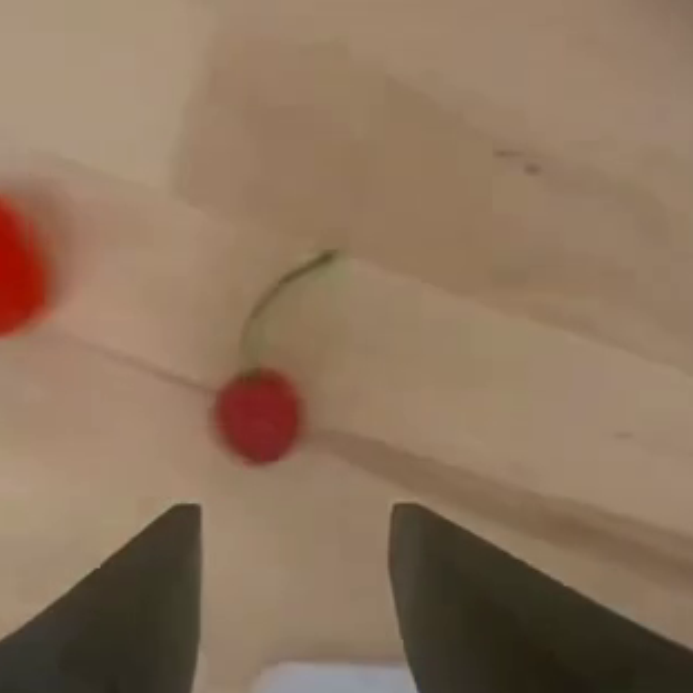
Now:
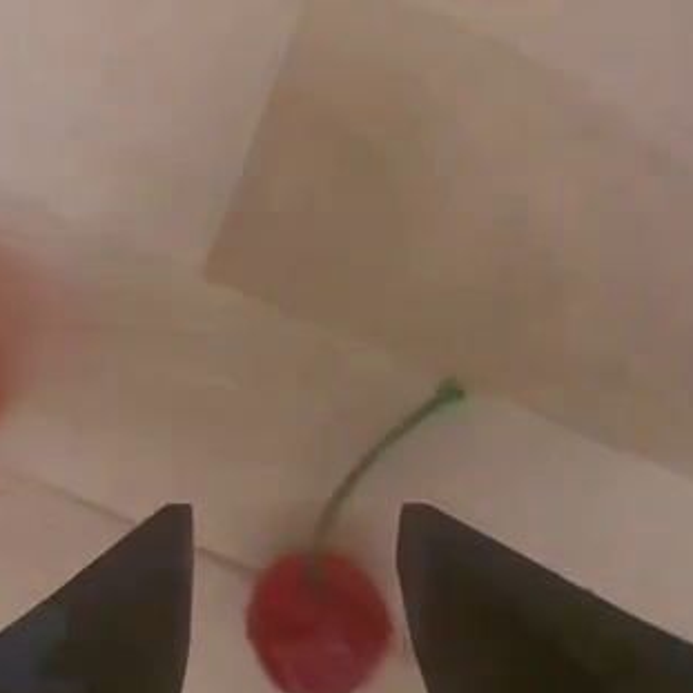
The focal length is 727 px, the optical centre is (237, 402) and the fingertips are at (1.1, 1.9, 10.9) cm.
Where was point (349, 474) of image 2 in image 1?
[260, 302]
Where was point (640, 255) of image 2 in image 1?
[431, 161]
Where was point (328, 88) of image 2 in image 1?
[235, 75]
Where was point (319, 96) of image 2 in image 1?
[230, 81]
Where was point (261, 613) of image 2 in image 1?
[219, 410]
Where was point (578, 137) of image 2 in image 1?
[384, 93]
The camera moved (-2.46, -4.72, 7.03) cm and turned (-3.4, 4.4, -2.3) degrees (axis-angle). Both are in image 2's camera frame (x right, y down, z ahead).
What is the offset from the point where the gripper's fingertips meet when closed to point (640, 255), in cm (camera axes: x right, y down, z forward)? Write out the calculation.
Match in image 1: (431, 161)
Lens distortion: small
With the camera's turn undone = (431, 161) rotated by (3.4, -4.4, 2.3) degrees = (386, 124)
Shift in x = 386 - 640 = -254 px
Pixels from centre = 386 - 237 = 149 px
Depth = (focal length * move right - pixels from centre * move ahead) / shift = (727 * (-2.46) - 149 * 7.03) / (-254) = (-1788.42 - 1047.47) / (-254) = -2835.89 / (-254) = 11.2 cm
Right of the camera = (x - centre x) * depth / focal length = (640 - 237) * 11.2 / 727 = 6.2 cm
Down from the camera = (y - centre y) * depth / focal length = (255 - 402) * 11.2 / 727 = -2.3 cm
Offset = (right, down, depth) - fingertips = (6.2, -2.3, 11.2) - (1.1, 1.9, 10.9) = (5.1, -4.2, 0.3) cm
Between the fingers? no
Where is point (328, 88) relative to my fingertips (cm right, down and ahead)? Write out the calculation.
Match in image 1: (235, 75)
Lens distortion: small
With the camera's turn undone = (235, 75) rotated by (3.4, -4.4, 2.3) degrees = (193, 20)
Shift in x = 193 - 328 = -135 px
Pixels from centre = 193 - 237 = -44 px
Depth = (focal length * move right - pixels from centre * move ahead) / shift = (727 * (-2.46) - (-44) * 7.03) / (-135) = (-1788.42 - (-309.32)) / (-135) = -1479.1 / (-135) = 11.0 cm
Right of the camera = (x - centre x) * depth / focal length = (328 - 237) * 11.0 / 727 = 1.4 cm
Down from the camera = (y - centre y) * depth / focal length = (88 - 402) * 11.0 / 727 = -4.8 cm
Offset = (right, down, depth) - fingertips = (1.4, -4.8, 11.0) - (1.1, 1.9, 10.9) = (0.3, -6.7, 0.1) cm
Between the fingers? no
